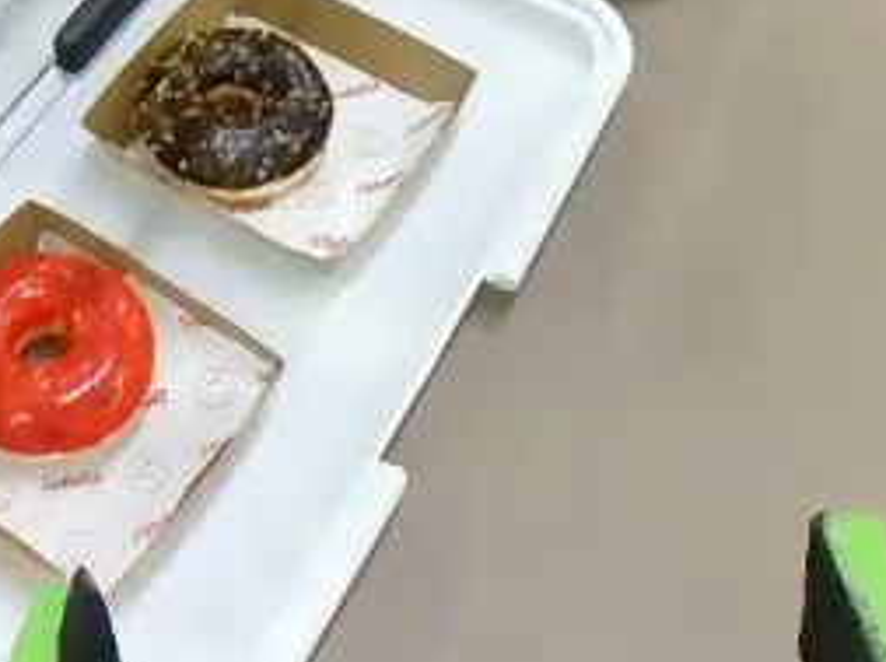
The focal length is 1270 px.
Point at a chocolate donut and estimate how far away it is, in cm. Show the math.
Location: (232, 106)
Edges: (153, 149), (316, 67)
Size in the image = sqrt((316 - 153)^2 + (149 - 67)^2) = 182 px
Real size ≈ 8.7 cm
Depth = focal length * real size / size in the image = 1270 * 8.7 / 182 = 60.7 cm
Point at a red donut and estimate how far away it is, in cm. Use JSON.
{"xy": [43, 352], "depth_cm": 51.5}
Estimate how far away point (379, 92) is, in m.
0.622
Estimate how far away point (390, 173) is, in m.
0.594
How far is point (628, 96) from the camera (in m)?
0.636
